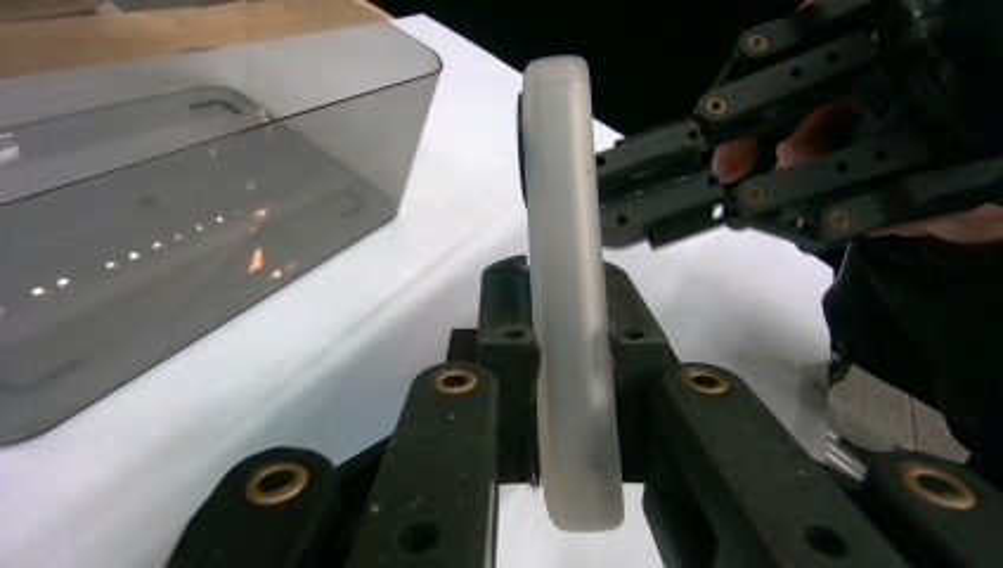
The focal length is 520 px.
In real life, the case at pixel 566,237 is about 7.8 centimetres long.
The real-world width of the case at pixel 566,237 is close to 1.1 centimetres.
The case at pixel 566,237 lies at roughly 8.4 centimetres from the camera.
